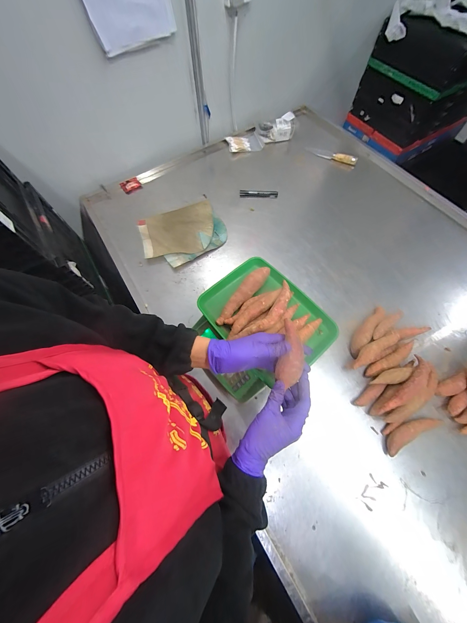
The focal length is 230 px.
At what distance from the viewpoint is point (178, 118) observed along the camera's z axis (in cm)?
84.1

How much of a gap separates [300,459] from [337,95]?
166.6 centimetres

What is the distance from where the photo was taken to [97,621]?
0.13 meters

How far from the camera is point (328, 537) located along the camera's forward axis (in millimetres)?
471

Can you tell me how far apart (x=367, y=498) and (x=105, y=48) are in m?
1.24

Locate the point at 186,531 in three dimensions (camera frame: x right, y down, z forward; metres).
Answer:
(-0.043, 0.200, 0.209)

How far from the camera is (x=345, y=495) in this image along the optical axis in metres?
0.49

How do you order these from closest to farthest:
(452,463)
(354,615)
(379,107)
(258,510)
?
(258,510) < (354,615) < (452,463) < (379,107)

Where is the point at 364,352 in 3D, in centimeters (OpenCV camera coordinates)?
(32.5, 10.1, 57.0)

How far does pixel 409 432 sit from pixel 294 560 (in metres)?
0.36

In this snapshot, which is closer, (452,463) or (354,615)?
(354,615)

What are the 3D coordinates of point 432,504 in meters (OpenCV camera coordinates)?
(0.420, 0.408, 0.488)

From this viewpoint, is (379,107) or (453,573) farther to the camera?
(379,107)

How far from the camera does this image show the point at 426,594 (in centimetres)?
43.5

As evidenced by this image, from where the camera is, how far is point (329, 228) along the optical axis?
0.81 meters

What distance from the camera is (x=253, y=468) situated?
0.33 metres

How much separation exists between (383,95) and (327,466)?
1.64 metres

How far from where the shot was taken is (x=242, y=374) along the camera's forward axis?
0.54 meters

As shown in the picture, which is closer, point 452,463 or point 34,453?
point 34,453

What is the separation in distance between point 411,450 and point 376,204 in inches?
35.10

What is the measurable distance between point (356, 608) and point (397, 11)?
194.0cm

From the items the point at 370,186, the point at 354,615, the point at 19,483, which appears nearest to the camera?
the point at 19,483

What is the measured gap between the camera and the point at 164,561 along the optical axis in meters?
0.18
